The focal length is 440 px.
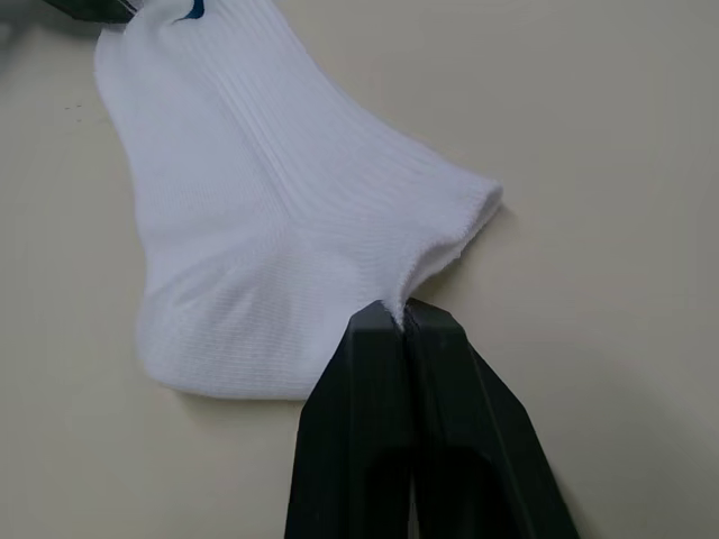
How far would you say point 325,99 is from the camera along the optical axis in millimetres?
147

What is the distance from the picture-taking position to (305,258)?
4.51 inches

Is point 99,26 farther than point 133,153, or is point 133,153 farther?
point 99,26

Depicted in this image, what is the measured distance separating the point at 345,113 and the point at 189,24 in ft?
0.303

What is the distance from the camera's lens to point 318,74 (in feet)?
0.510

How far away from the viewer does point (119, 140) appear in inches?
6.19

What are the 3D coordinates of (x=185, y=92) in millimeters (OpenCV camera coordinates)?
(-64, -65, 162)

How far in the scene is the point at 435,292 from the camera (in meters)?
0.101

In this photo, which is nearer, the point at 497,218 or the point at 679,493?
the point at 679,493

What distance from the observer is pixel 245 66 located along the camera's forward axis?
0.164 meters

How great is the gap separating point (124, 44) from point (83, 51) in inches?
1.37

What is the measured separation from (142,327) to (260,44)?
120mm

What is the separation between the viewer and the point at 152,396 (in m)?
0.098

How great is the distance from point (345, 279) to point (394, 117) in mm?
57

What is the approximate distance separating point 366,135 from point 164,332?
0.260 feet

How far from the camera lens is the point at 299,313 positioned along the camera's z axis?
105 mm

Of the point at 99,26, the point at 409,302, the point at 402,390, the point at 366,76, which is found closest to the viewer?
the point at 402,390

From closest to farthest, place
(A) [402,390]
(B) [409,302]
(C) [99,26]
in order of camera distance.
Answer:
(A) [402,390] → (B) [409,302] → (C) [99,26]

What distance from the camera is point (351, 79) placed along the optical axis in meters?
0.151

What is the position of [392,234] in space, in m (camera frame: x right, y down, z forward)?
(0.009, -0.008, 0.111)

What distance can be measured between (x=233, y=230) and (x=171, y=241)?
0.019 meters

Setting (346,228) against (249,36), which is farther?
(249,36)

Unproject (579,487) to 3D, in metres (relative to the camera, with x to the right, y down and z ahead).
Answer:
(0.043, 0.042, 0.084)
